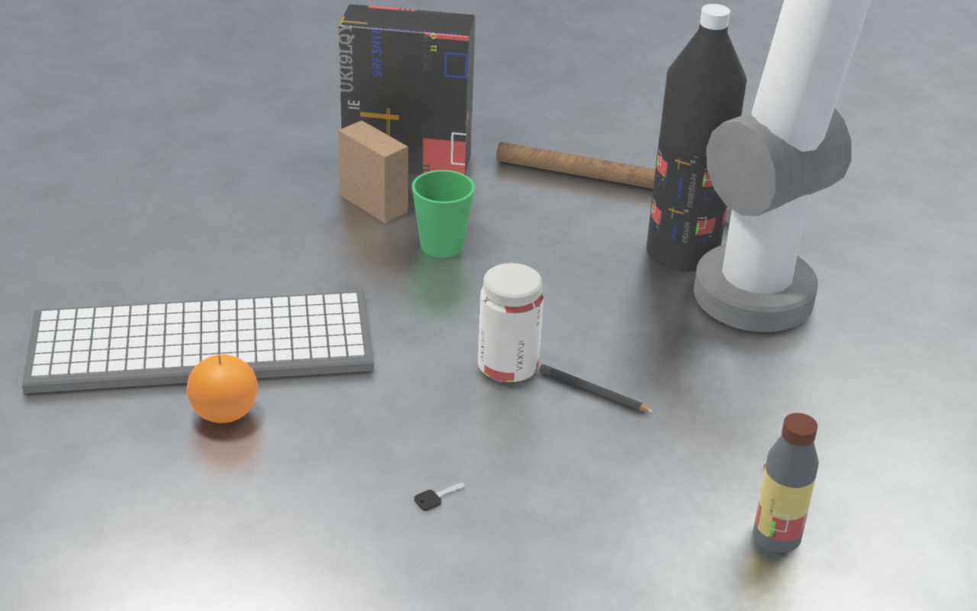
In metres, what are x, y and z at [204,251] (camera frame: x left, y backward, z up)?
(0.333, -1.713, 0.063)

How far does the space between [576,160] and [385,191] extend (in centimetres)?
26.9

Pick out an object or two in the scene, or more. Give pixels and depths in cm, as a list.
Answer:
- key (433, 497): 139.0 cm
- pencil (593, 388): 152.3 cm

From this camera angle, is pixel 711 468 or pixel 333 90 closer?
pixel 711 468

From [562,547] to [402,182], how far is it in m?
0.583

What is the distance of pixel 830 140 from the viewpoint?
1.534 m

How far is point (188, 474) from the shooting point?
1.408 meters

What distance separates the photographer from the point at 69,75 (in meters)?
2.051

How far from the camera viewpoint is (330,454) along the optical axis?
1.438 m

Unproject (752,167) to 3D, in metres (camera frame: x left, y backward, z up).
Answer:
(-0.274, -1.521, 0.143)

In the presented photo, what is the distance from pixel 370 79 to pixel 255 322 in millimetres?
382

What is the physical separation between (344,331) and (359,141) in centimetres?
28.1

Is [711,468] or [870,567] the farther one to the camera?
[711,468]

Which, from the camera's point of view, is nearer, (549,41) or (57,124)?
(57,124)

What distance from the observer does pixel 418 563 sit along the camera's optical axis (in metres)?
1.325

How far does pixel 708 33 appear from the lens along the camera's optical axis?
156.8cm

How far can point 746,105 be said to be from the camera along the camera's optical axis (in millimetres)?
2052

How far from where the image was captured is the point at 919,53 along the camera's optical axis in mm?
2203
